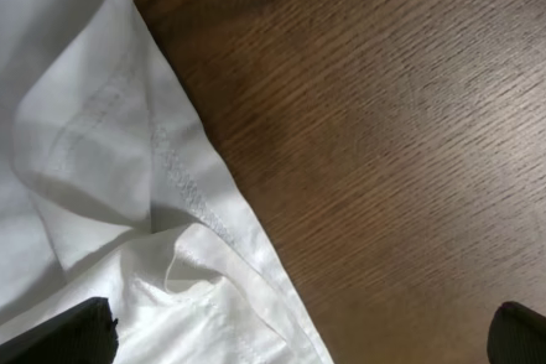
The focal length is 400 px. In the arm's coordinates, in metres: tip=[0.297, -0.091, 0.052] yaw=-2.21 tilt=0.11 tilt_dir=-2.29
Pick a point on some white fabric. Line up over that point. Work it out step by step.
White fabric: at (100, 211)
Spot straight below the gripper: (285, 194)
Error right in the image ≈ -0.068 m
Error up in the image ≈ -0.004 m
Image right, in the arm's axes = (cos(yaw), sin(yaw)) = (cos(-2.21), sin(-2.21)) = (-0.597, -0.803)
Image up, in the arm's axes = (-sin(yaw), cos(yaw)) = (0.803, -0.597)
Move = error right × image right + error up × image up = -0.068 × (-0.597, -0.803) + (-0.004) × (0.803, -0.597) = (0.037, 0.057) m
Goal = tip + move = (0.297, -0.091) + (0.037, 0.057) = (0.334, -0.034) m
Distance to move = √(0.037² + 0.057²) = 0.068 m
Lined up already (within 0.02 m)? 0.068 ≥ 0.02, so no
